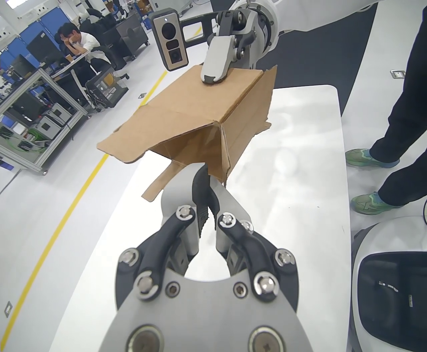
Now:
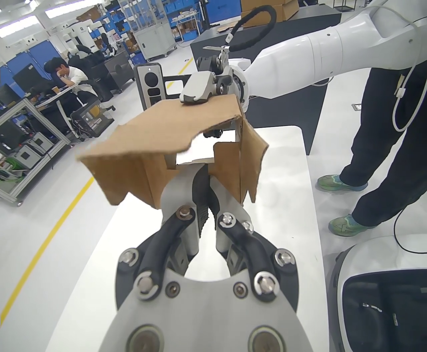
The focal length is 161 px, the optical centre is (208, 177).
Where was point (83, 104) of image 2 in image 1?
[97, 72]
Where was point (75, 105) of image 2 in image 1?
[89, 74]
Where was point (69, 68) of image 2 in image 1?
[81, 33]
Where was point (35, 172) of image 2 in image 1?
[57, 142]
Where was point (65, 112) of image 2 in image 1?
[80, 82]
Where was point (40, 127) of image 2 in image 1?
[58, 97]
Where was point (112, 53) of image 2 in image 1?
[124, 16]
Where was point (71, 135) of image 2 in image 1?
[88, 106]
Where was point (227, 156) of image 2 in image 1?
moved
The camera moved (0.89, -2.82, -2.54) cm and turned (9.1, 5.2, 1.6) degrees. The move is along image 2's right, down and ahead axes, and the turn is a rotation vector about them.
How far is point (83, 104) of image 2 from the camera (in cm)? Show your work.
Same point in image 1: (97, 72)
Lens distortion: too large to triangulate
Depth ≈ 241.5 cm
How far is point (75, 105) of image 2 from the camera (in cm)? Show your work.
Same point in image 1: (89, 74)
Lens distortion: too large to triangulate
Depth ≈ 239.0 cm
